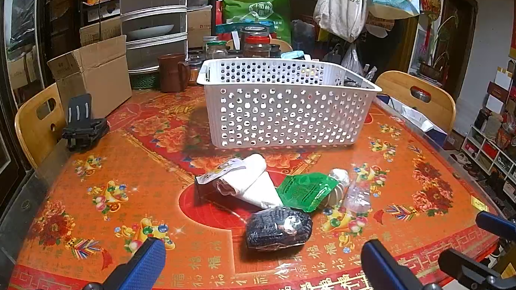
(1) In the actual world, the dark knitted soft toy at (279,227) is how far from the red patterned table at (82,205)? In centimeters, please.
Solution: About 28.6 centimeters
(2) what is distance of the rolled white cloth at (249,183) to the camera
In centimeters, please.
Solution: About 28.3 centimeters
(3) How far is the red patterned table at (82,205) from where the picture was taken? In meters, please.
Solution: About 0.263 meters
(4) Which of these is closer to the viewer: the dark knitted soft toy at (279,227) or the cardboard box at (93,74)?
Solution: The dark knitted soft toy
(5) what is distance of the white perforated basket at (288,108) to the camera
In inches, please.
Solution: About 13.2 inches
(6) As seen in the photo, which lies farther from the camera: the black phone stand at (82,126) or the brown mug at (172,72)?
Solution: The brown mug
